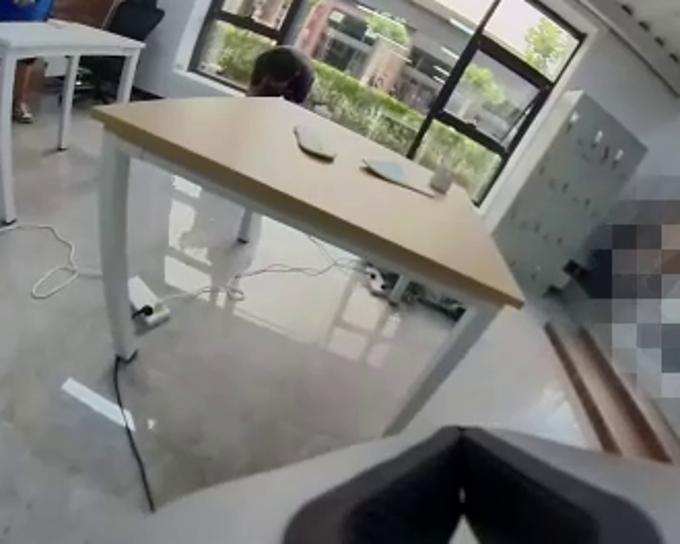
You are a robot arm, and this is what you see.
[INFO] table (x, y): [291, 176]
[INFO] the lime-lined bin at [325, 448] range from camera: not in this picture
[INFO] distance camera to the spot at [625, 161]: 1.84 m
